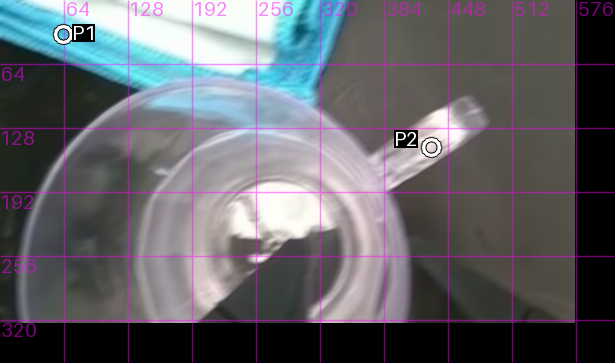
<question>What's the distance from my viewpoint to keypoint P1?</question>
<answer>19 centimeters</answer>
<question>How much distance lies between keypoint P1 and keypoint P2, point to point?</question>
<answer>13 centimeters</answer>
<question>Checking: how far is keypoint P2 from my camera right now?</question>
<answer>17 centimeters</answer>
